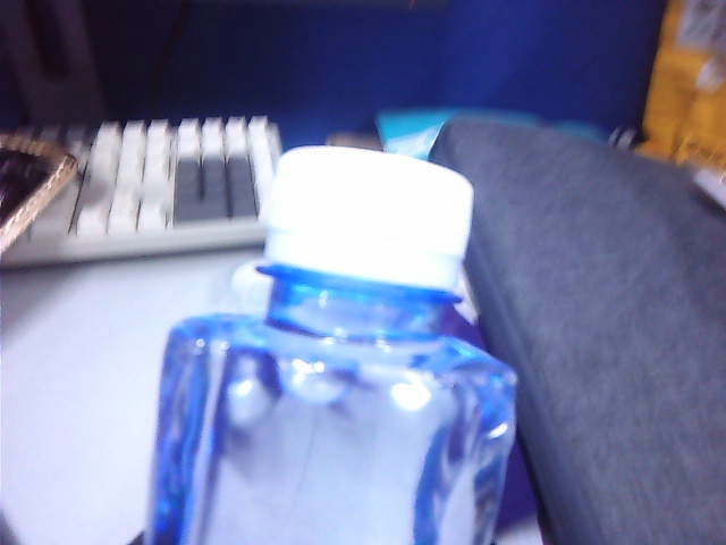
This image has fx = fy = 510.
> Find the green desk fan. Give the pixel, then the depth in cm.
No green desk fan in view, so I can't say.
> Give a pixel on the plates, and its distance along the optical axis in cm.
I don't see the plates anywhere in the frame.
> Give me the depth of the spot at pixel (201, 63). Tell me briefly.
The z-distance from the camera to the spot at pixel (201, 63) is 47.9 centimeters.
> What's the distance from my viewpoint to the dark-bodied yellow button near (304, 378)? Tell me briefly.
I can't answer that: there isn't a dark-bodied yellow button in the photo.
